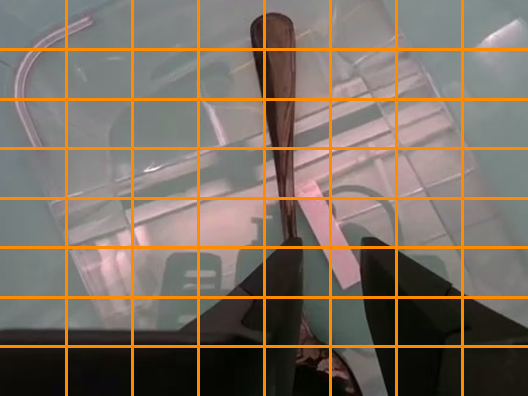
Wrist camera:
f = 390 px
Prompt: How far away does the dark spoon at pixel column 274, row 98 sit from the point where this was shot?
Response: I'd estimate 14.4 cm.

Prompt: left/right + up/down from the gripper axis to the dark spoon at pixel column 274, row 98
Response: 1.8 cm to the left and 3.7 cm up should do it.

